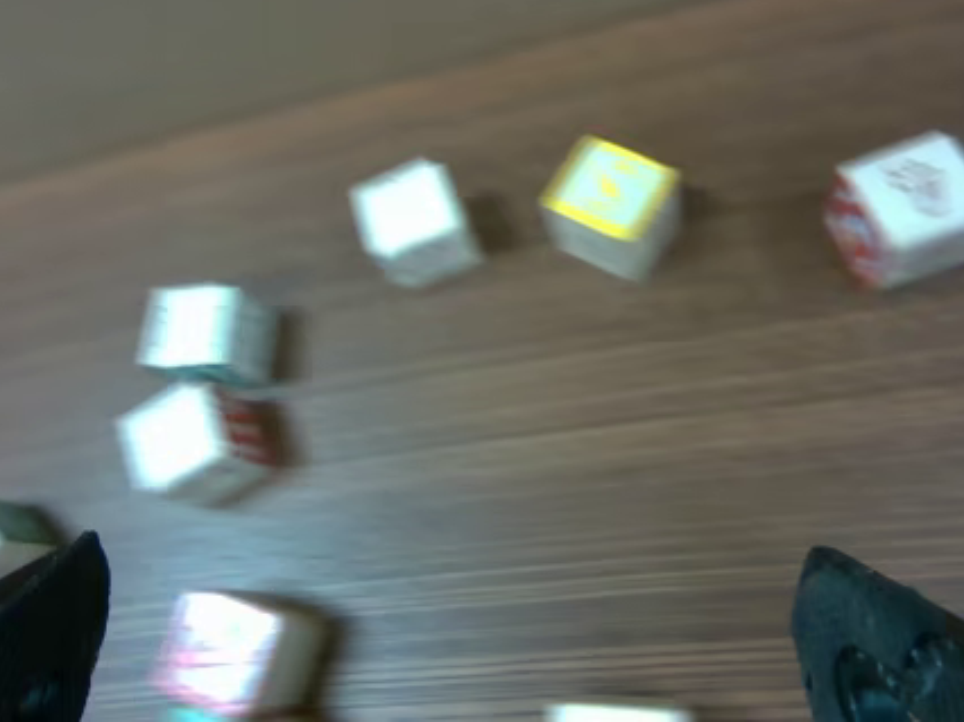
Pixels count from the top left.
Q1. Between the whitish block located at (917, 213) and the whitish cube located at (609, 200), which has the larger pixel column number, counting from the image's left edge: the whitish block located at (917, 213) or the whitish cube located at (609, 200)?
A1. the whitish block

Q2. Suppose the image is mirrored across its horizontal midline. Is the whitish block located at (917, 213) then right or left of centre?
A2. right

